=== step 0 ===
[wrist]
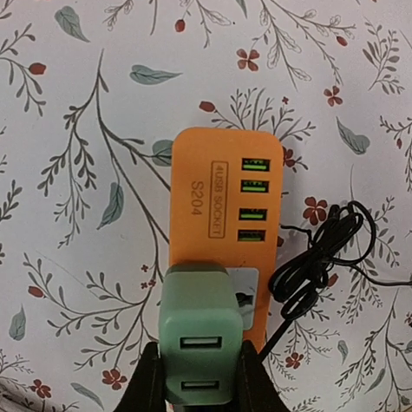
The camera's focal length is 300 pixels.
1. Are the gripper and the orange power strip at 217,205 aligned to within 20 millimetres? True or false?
false
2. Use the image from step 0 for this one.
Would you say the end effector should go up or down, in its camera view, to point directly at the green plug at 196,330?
up
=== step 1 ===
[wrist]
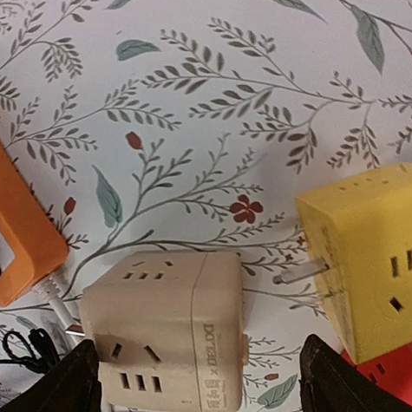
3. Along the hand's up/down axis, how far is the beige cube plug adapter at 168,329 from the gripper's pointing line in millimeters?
up by 10 millimetres
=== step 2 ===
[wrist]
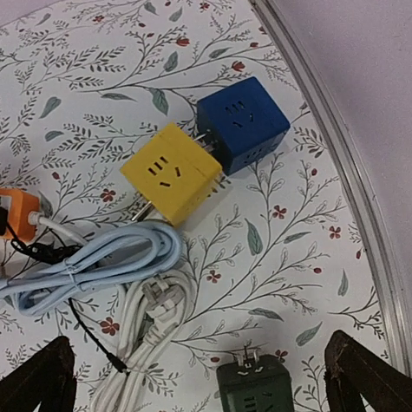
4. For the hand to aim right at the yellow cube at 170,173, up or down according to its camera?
up
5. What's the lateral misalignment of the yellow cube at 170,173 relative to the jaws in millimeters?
left by 19 millimetres
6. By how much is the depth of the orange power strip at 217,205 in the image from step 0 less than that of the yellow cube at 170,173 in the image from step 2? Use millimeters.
99 millimetres
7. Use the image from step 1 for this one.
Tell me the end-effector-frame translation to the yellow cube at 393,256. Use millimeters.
right by 63 millimetres, up by 38 millimetres and forward by 2 millimetres
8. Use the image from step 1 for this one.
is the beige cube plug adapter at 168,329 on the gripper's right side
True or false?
false
